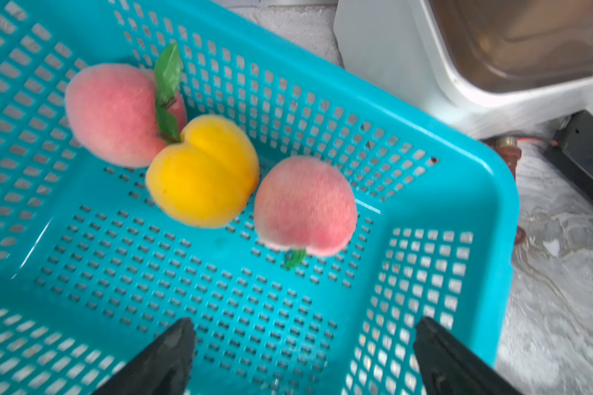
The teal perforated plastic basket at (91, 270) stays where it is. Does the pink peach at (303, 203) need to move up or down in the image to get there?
down
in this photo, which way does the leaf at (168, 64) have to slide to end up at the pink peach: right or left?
right
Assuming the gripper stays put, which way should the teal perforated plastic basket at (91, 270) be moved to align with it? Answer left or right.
right
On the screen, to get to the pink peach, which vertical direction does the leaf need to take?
down
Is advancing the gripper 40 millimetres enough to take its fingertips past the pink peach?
No
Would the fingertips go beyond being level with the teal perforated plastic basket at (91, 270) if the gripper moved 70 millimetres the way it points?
No
